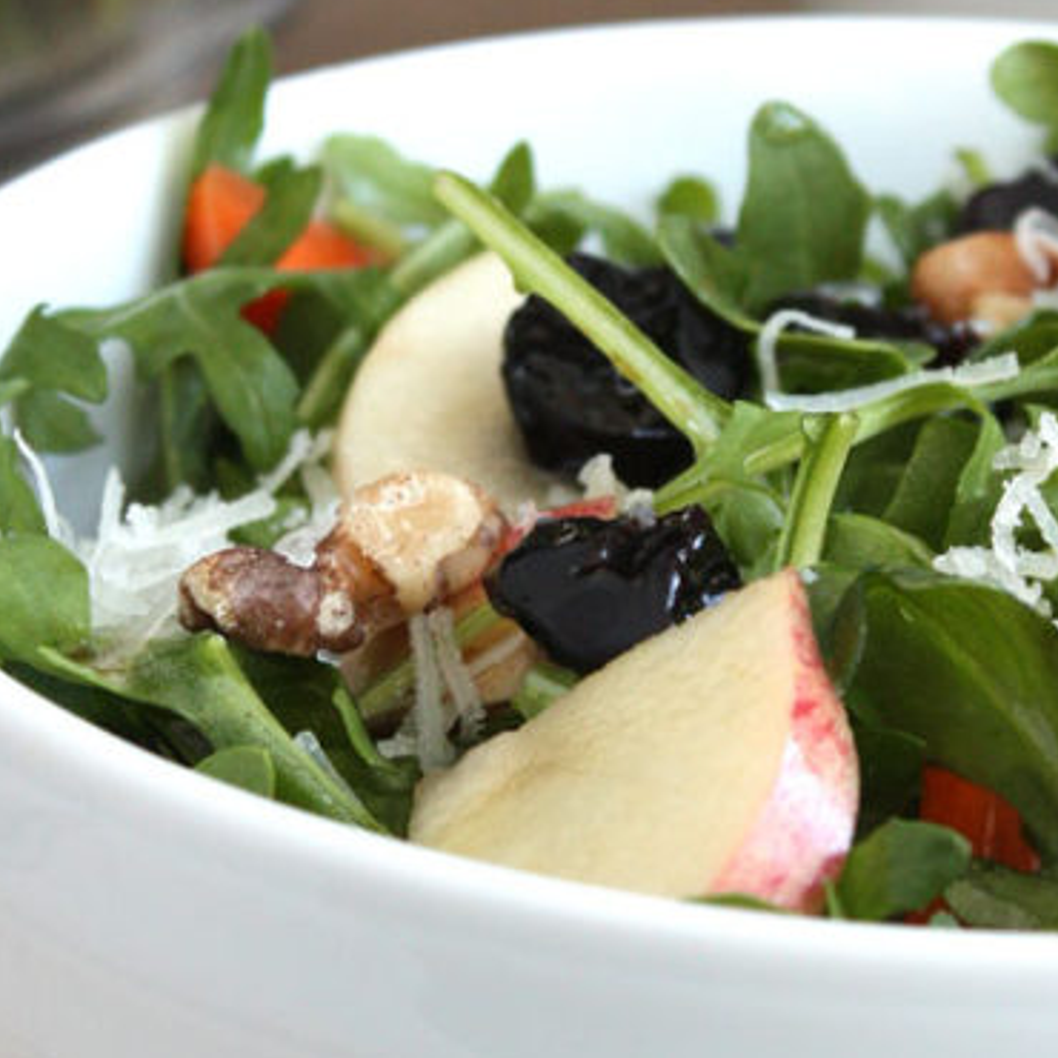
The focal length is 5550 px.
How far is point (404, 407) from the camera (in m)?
0.445
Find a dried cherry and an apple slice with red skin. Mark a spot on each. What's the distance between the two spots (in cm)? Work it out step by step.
Dried cherry: pixel (596, 387), depth: about 44.0 cm
Apple slice with red skin: pixel (676, 764), depth: about 38.4 cm
Offset across the image: about 2.4 cm
Depth offset = 44.0 - 38.4 = 5.6 cm
Distance = sqrt(offset across the image^2 + depth offset^2) = sqrt(2.4^2 + 5.6^2) = 6.1 cm
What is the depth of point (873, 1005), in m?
0.354
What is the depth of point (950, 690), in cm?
40.1
